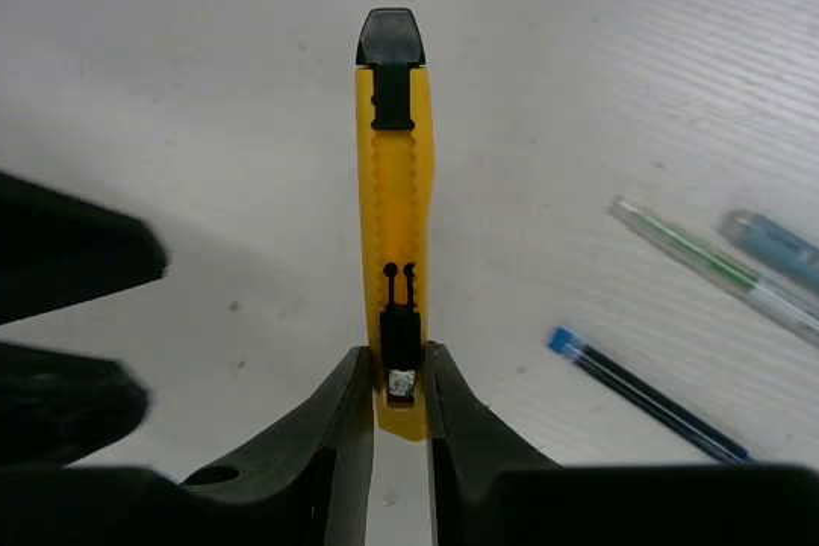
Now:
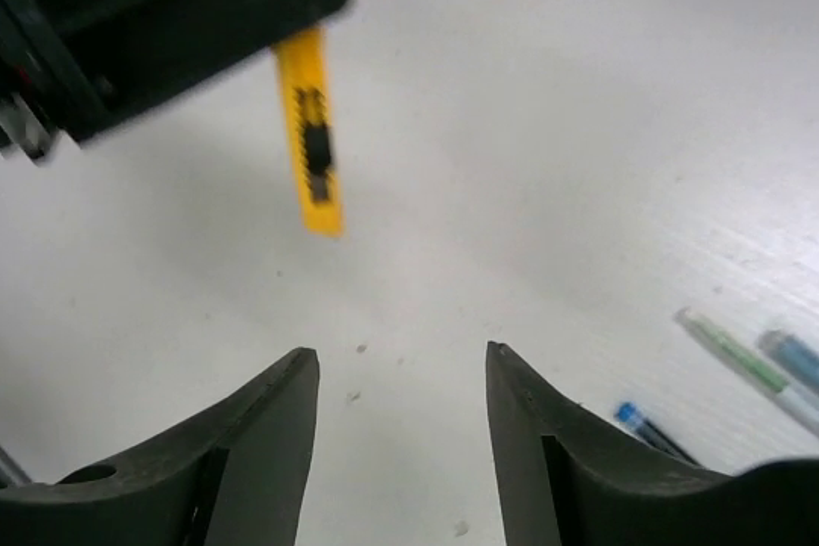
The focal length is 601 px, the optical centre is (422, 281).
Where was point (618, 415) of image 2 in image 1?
[551, 345]
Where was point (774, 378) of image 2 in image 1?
[740, 274]
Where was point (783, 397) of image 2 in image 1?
[754, 295]
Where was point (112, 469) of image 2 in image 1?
on the gripper
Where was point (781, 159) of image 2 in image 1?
out of view
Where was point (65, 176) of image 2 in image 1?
out of view
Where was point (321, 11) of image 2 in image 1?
moved
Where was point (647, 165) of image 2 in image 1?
[550, 5]
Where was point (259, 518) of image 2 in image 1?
on the gripper
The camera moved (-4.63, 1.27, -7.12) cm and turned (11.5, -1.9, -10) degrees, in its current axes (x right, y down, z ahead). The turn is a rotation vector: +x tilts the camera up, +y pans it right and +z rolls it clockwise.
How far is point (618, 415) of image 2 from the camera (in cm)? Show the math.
Same point in image 1: (551, 345)
Lens distortion: small
Corrected for the turn = (551, 345) rotated by (-11.5, 1.9, 10) degrees = (554, 497)
Disparity in y = 497 - 415 = 82 px
Pixels from centre = 497 - 281 = 216 px
Depth = (focal length * move down - pixels from centre * move ahead) / disparity = (601 * 1.27 - 216 * (-7.12)) / 82 = (763.27 - (-1537.92)) / 82 = 2301.19 / 82 = 28.1 cm
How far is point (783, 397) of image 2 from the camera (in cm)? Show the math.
Same point in image 1: (754, 295)
Lens distortion: small
Corrected for the turn = (754, 295) rotated by (-11.5, 1.9, 10) degrees = (774, 482)
Disparity in y = 482 - 397 = 85 px
Pixels from centre = 482 - 281 = 201 px
Depth = (focal length * move down - pixels from centre * move ahead) / disparity = (601 * 1.27 - 201 * (-7.12)) / 85 = (763.27 - (-1431.12)) / 85 = 2194.39 / 85 = 25.8 cm
